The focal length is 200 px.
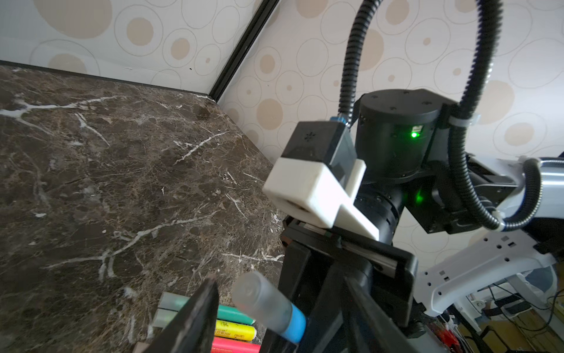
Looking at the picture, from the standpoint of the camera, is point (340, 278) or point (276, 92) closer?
point (340, 278)

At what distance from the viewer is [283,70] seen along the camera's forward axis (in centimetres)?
68.2

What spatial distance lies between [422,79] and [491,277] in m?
0.485

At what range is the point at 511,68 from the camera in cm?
49.8

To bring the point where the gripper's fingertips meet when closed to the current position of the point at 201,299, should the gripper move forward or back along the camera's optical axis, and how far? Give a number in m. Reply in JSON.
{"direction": "back", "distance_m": 0.025}

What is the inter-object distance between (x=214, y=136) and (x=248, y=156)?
11.5cm

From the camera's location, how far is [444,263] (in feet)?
1.205

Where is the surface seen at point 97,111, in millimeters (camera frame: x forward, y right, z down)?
(343, -318, -106)

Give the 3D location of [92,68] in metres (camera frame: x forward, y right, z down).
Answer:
(0.413, -0.391, -0.211)

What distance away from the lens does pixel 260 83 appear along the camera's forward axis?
71.8 cm

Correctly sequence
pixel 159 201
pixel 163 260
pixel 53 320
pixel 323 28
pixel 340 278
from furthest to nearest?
pixel 323 28, pixel 159 201, pixel 163 260, pixel 53 320, pixel 340 278

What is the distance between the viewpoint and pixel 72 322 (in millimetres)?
179

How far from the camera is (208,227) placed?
34.6cm

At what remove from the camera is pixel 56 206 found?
0.225 m

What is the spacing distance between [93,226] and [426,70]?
0.789 meters

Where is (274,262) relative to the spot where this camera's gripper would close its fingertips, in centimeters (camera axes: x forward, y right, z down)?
(30.3, -1.1, 11.2)

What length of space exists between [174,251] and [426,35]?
763 millimetres

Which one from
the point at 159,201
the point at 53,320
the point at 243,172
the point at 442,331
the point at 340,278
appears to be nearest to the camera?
the point at 340,278

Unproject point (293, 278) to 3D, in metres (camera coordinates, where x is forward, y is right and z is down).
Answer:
(0.134, 0.010, 0.065)

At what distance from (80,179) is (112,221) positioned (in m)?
0.071

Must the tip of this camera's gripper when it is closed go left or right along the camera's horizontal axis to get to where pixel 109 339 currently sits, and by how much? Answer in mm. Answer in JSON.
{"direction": "left", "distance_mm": 162}

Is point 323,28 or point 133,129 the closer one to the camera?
point 133,129

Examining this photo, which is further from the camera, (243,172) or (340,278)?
(243,172)

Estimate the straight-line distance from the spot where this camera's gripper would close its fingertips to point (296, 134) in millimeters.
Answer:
74

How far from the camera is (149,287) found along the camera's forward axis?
235mm

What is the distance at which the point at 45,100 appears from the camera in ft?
0.965

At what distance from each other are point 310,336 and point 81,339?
0.214m
